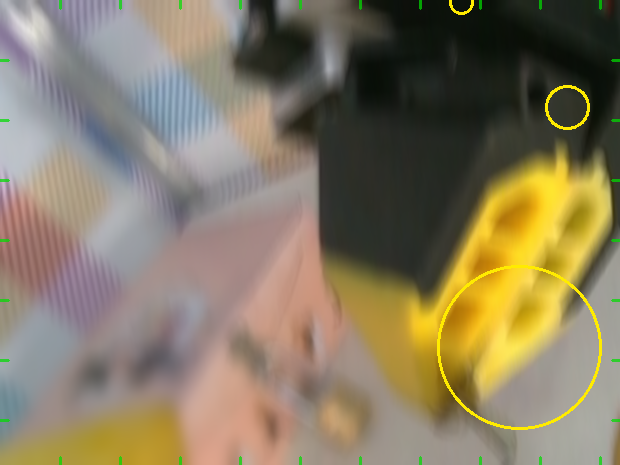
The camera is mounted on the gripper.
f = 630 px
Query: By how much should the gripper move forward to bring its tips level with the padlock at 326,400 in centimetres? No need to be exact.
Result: Roughly 22 cm.
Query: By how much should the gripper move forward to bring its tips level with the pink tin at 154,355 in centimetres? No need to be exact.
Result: Still 26 cm.
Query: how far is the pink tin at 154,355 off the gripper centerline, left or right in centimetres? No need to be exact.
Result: Should be 16 cm to the left.
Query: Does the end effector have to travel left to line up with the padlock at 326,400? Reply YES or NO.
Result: YES
